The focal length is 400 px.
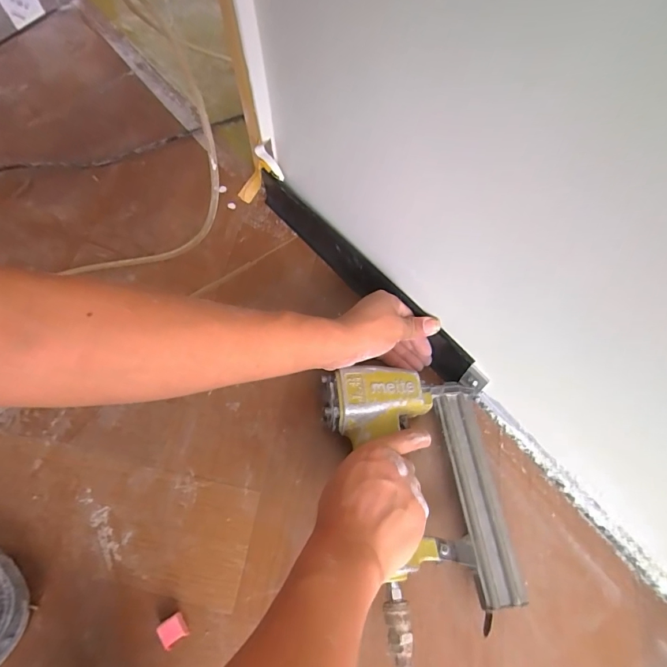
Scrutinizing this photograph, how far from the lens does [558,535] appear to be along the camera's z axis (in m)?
0.400

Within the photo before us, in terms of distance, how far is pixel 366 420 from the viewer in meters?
0.403

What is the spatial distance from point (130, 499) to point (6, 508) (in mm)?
132

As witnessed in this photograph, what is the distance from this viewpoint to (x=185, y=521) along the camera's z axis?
1.357 feet

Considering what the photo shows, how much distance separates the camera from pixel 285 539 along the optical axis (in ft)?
1.303

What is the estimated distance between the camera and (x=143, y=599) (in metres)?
0.381

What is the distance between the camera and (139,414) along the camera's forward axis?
0.468m

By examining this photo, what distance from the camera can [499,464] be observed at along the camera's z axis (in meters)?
0.431

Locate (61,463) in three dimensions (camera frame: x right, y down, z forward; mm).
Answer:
(-302, 145, 442)

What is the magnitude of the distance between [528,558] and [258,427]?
1.015 ft

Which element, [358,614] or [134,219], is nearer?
[358,614]

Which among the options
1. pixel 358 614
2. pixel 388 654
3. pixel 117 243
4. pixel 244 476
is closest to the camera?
pixel 358 614

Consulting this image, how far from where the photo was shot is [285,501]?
0.416 metres

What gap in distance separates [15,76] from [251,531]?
3.179 ft

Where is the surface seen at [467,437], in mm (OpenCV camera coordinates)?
(141, 110, 420)

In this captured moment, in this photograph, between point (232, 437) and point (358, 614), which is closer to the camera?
point (358, 614)

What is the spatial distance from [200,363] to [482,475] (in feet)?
0.979

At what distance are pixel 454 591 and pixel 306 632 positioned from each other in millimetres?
205

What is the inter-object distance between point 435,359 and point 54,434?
452 millimetres

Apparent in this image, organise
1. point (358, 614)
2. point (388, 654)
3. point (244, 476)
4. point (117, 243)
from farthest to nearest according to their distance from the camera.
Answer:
point (117, 243) → point (244, 476) → point (388, 654) → point (358, 614)

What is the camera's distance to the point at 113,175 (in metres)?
0.650

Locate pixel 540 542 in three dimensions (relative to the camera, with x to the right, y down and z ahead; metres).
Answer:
(0.206, 0.209, 0.397)

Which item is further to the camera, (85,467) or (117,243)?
(117,243)
